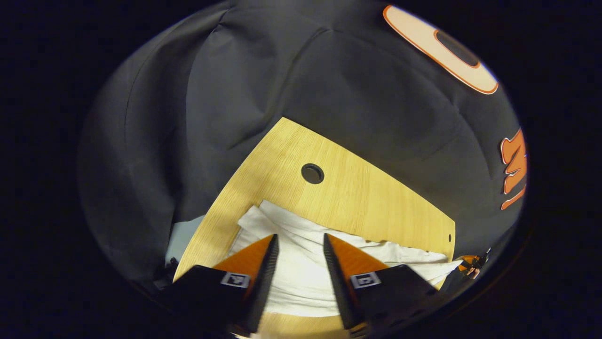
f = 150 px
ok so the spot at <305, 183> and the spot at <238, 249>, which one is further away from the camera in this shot the spot at <305, 183>
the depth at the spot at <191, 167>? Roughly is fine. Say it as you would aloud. thirty-four centimetres
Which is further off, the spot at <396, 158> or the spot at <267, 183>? the spot at <396, 158>
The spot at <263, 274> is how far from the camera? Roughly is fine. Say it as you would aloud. eight centimetres
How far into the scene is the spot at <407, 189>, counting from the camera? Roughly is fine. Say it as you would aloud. forty-four centimetres
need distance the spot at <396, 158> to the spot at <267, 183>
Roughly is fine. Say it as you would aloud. thirty-six centimetres
